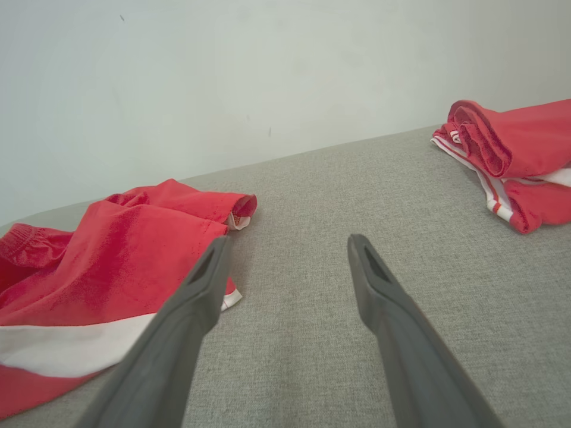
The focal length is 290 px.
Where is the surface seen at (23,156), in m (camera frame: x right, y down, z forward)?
(-0.576, -0.127, 0.663)

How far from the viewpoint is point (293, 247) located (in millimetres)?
240

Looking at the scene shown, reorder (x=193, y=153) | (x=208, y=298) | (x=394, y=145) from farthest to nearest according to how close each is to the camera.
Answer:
(x=193, y=153), (x=394, y=145), (x=208, y=298)

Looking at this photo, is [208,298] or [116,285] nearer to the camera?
[208,298]

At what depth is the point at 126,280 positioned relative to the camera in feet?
0.698

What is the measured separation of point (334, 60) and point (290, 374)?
1.703ft

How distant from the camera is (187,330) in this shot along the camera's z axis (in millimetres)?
74

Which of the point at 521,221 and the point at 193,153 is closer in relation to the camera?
the point at 521,221

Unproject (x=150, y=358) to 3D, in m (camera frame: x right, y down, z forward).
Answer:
(-0.030, 0.032, 0.064)

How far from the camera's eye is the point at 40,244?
10.10 inches

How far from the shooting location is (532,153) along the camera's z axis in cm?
20.5

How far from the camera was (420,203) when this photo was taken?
0.248 m

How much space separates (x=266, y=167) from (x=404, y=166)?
0.595 ft

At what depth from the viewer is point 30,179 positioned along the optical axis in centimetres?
69.1

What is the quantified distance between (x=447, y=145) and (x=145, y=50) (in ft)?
1.735

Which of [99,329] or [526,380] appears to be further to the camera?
[99,329]

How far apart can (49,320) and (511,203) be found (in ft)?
1.092

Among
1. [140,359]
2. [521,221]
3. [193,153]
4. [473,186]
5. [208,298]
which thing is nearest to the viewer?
[140,359]

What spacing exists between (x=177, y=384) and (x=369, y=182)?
0.875 feet

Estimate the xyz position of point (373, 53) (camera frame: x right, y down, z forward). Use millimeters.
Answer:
(150, -275, 514)

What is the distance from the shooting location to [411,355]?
0.208 feet

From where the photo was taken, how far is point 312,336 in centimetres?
17.1

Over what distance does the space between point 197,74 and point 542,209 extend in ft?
1.832
